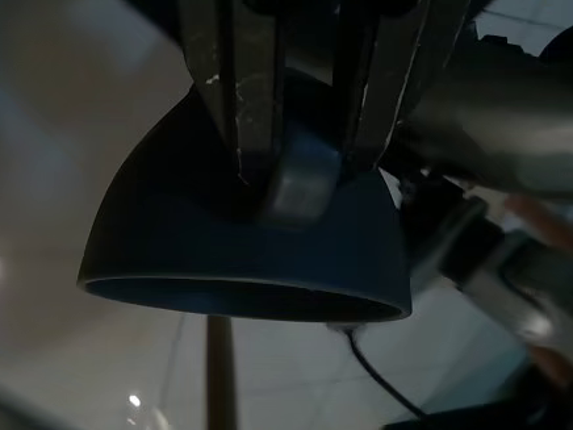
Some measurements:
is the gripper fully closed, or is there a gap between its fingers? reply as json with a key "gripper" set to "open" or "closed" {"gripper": "open"}
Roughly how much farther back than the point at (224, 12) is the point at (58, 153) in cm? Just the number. 77.3
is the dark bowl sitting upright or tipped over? It's tipped over, with its open side facing the bottom of the photo.
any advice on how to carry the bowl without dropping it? grip it firmly and move slowly
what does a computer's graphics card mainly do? renders images for the display
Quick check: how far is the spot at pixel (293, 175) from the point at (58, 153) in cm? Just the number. 84.4
